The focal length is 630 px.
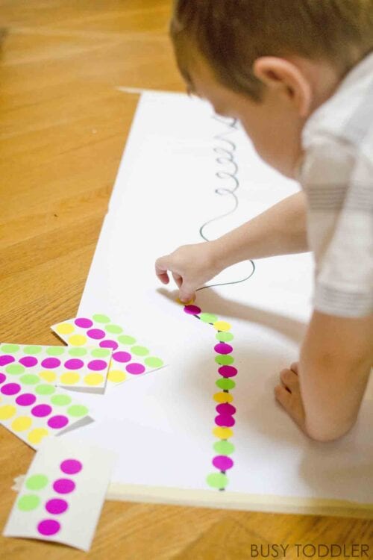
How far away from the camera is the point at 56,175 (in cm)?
103

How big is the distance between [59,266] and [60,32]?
1.11 m

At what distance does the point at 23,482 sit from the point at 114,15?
1.69 m

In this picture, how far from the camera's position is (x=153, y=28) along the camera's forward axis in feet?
6.01

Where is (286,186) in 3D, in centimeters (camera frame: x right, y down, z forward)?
(17, -16, 105)

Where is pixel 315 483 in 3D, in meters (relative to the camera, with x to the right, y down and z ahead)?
(0.11, 0.18, 0.56)

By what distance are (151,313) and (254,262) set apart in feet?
0.58

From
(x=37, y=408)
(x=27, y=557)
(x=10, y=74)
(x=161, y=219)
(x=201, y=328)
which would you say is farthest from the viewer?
(x=10, y=74)

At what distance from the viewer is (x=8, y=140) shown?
1.13 metres

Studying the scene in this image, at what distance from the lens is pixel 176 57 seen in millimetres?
555

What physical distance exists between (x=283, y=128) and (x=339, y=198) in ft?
0.31

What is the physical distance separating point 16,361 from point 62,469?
5.9 inches

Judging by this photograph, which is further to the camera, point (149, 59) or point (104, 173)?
point (149, 59)

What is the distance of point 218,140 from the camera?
3.89ft

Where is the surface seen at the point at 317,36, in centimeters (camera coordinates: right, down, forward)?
(10, -18, 47)

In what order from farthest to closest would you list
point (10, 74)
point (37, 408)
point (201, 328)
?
1. point (10, 74)
2. point (201, 328)
3. point (37, 408)

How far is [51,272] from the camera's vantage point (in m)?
0.80

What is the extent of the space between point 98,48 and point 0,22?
0.33 metres

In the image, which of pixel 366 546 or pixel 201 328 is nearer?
pixel 366 546

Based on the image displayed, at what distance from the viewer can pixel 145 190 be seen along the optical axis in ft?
3.27

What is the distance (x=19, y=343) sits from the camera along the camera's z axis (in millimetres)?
684

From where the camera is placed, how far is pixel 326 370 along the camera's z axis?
546 mm

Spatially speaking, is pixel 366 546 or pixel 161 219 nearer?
pixel 366 546
